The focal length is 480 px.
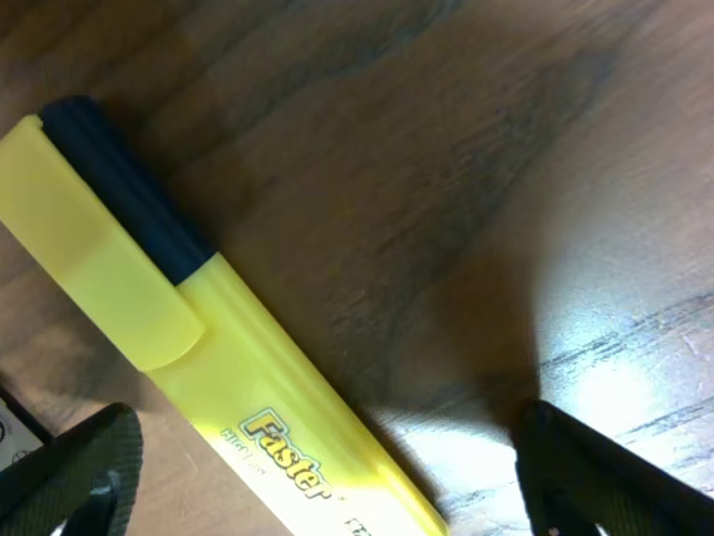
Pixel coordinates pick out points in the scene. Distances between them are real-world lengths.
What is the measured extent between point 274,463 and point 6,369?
6.5 centimetres

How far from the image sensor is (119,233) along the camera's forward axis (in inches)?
2.81

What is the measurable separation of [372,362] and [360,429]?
13 mm

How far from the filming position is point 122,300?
2.93 inches

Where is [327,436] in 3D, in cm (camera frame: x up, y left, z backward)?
(-3.1, 0.5, -8.7)

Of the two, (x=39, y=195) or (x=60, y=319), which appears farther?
(x=60, y=319)

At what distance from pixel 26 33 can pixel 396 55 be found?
0.06 metres

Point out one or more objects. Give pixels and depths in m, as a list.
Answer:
- bright sheen (604, 378): 0.094 m
- yellow plastic highlighter (225, 358): 0.080 m

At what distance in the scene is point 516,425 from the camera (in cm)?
9.8

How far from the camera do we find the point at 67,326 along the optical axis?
0.10m

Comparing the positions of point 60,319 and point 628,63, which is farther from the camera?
point 60,319

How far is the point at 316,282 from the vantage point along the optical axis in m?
0.09

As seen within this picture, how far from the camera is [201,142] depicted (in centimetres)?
8.1

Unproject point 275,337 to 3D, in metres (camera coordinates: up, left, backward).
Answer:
(-0.012, 0.015, -0.085)

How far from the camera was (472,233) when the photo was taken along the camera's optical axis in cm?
8.5

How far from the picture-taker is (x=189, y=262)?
7.7cm

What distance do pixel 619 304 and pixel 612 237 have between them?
13 mm
